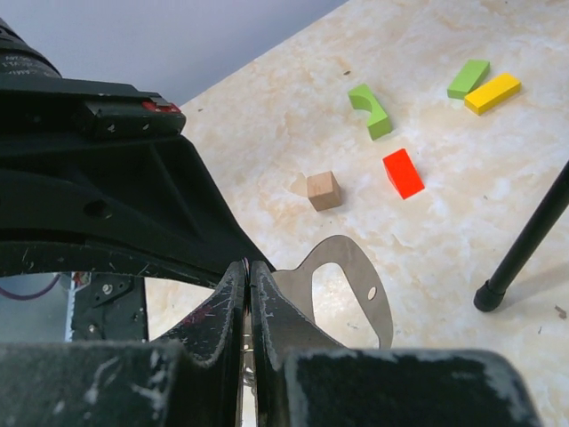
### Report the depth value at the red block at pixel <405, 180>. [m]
0.403 meters

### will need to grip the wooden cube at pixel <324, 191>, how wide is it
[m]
0.036 meters

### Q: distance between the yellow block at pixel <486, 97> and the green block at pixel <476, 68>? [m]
0.049 meters

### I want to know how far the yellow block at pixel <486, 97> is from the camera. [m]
0.412 meters

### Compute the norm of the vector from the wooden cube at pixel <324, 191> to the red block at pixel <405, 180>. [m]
0.085 meters

